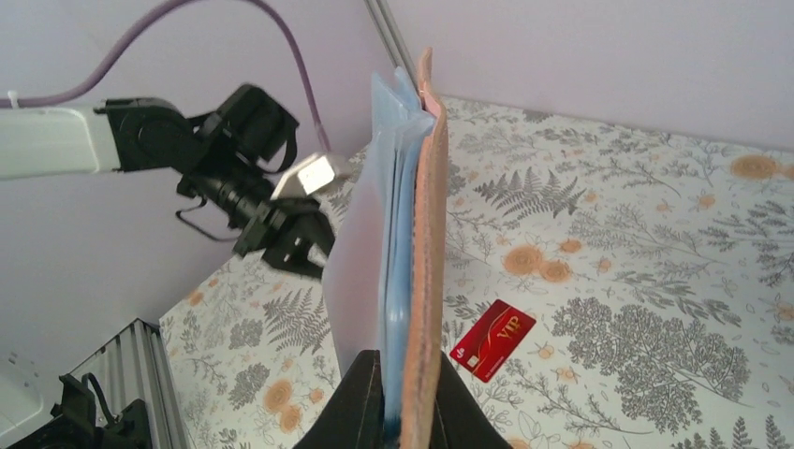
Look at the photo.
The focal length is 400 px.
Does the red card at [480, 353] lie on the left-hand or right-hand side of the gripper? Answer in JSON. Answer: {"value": "right"}
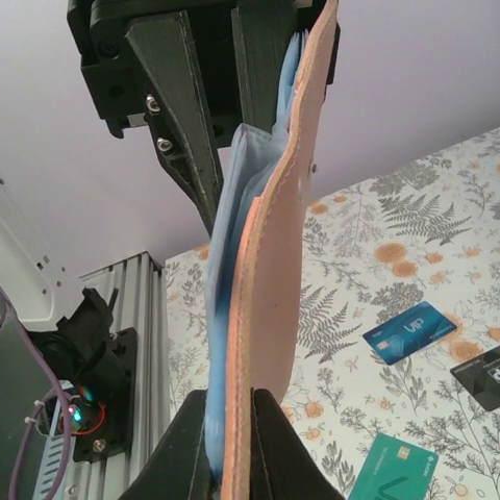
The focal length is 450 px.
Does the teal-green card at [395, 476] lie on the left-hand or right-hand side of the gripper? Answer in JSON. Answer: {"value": "right"}
